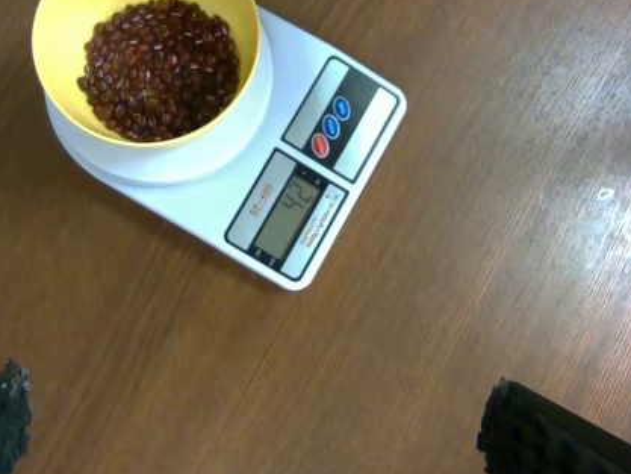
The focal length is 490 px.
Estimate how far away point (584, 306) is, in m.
0.327
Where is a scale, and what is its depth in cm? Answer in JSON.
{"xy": [257, 188], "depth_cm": 31.0}
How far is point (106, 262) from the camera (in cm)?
32.5
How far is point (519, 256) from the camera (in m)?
0.331
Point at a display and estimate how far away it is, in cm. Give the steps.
Position in the image: (298, 197)
Endpoints: (267, 251), (307, 182)
Size in the image = sqrt((307 - 267)^2 + (251 - 182)^2) = 80 px
Physical size ≈ 5.1 cm
Distance from the camera = focal length * physical size / size in the image = 490 * 5.1 / 80 = 31.2 cm
